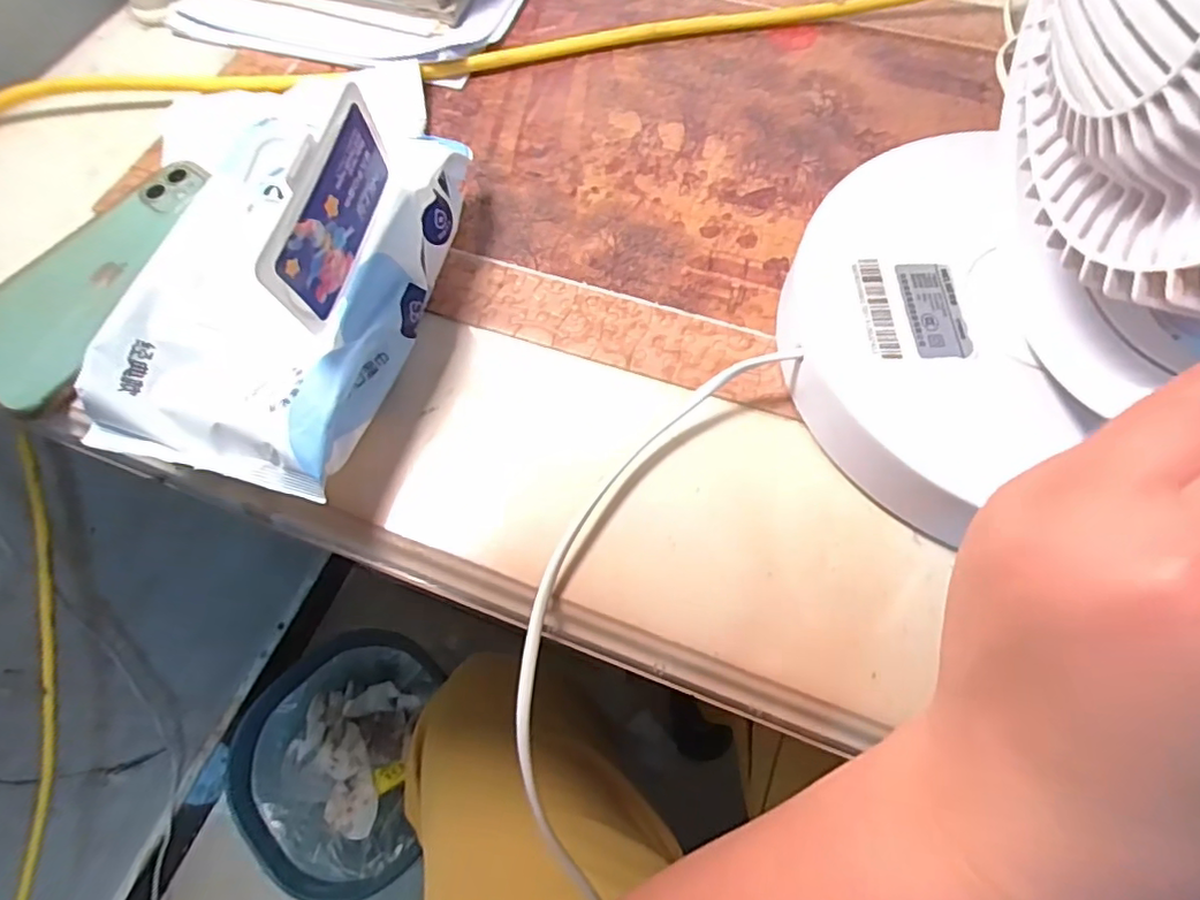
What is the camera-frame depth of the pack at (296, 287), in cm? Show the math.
Edges: (371, 70), (221, 476)
Actual size across the line of sight ≈ 19.0 cm
Apparent size = sqrt((371 - 221)^2 + (476 - 70)^2) = 433 px
Focal length ≈ 640 px
Distance = focal length * actual size / apparent size = 640 * 19.0 / 433 = 28.1 cm
